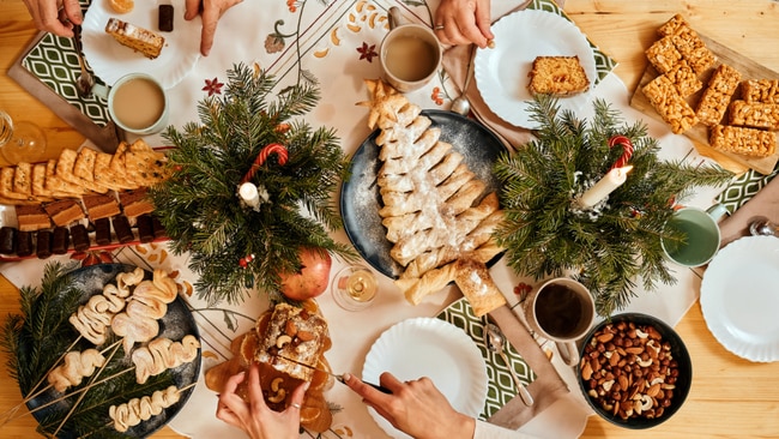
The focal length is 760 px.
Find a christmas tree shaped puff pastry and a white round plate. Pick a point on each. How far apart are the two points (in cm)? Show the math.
Christmas tree shaped puff pastry: at (432, 204), depth: about 109.6 cm
White round plate: at (520, 59), depth: about 114.3 cm
Gap across the image: about 25.7 cm
Depth gap = 114.3 - 109.6 = 4.7 cm
Straight-line distance = sqrt(gap across the image^2 + depth gap^2) = sqrt(25.7^2 + 4.7^2) = 26.1 cm
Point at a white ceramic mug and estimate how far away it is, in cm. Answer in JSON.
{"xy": [561, 314], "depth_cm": 108.2}
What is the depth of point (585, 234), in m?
0.94
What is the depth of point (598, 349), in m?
1.09
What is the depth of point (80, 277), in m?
1.08
